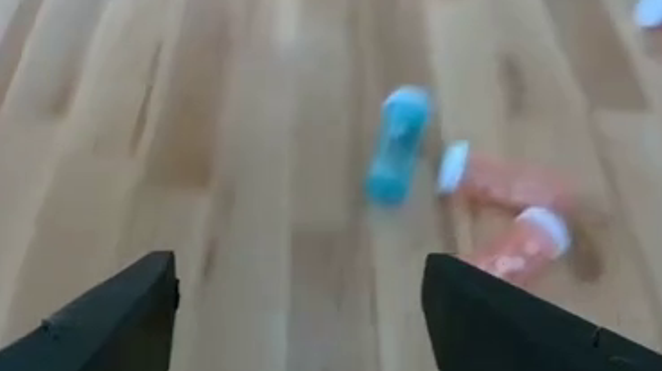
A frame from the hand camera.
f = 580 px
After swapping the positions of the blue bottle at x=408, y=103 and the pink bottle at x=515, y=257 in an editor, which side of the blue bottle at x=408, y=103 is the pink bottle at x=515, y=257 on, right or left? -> left
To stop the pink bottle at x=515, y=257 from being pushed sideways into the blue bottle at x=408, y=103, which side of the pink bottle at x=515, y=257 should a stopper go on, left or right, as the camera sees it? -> left
